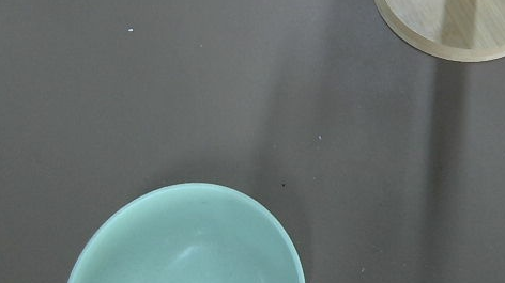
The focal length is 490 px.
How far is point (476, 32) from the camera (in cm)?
38.8
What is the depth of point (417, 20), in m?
0.39
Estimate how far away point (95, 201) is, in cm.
35.0
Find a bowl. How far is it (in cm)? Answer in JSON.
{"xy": [192, 266], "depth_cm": 32.5}
